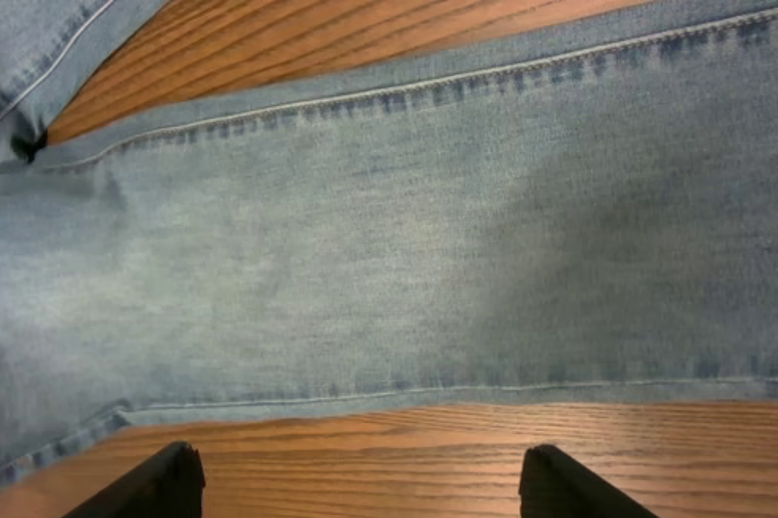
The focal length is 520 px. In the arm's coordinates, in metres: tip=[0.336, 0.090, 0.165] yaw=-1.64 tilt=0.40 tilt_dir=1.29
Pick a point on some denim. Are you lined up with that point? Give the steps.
Denim: at (542, 216)
Spot straight below the gripper: (503, 242)
Gap right in the picture: about 0.016 m
Gap up in the picture: about 0.015 m
Picture right, in the arm's axes = (cos(yaw), sin(yaw)) = (cos(-1.64), sin(-1.64)) = (-0.069, -0.998)
Picture up, in the arm's axes = (-sin(yaw), cos(yaw)) = (0.998, -0.069)
Move = gap right * picture right + gap up * picture up = 0.016 * (-0.069, -0.998) + 0.015 * (0.998, -0.069) = (0.014, -0.017) m
New position = tip + move = (0.336, 0.090) + (0.014, -0.017) = (0.350, 0.073) m
Length of the move = sqrt(0.014^2 + (-0.017)^2) = 0.022 m
Lined up (within 0.02 m)? 0.022 >= 0.02, so no
